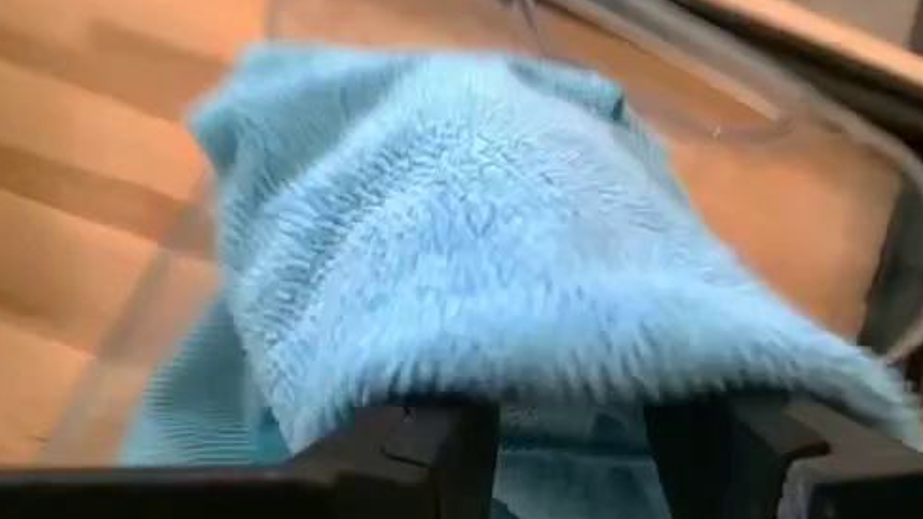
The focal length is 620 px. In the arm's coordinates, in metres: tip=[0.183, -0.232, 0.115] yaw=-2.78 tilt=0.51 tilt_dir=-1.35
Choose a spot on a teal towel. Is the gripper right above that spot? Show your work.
Teal towel: at (508, 251)
Where the gripper would land: (576, 339)
Gap right in the image: about -0.013 m
Gap up in the image: about 0.013 m
Image right, in the arm's axes = (cos(yaw), sin(yaw)) = (cos(-2.78), sin(-2.78)) = (-0.935, -0.354)
Image up, in the arm's axes = (-sin(yaw), cos(yaw)) = (0.354, -0.935)
Move = gap right * image right + gap up * image up = -0.013 * (-0.935, -0.354) + 0.013 * (0.354, -0.935) = (0.017, -0.008) m
New position = tip + move = (0.183, -0.232) + (0.017, -0.008) = (0.200, -0.240) m
Length of the move = sqrt(0.017^2 + (-0.008)^2) = 0.019 m
Lined up (within 0.02 m)? 0.019 < 0.02, so yes
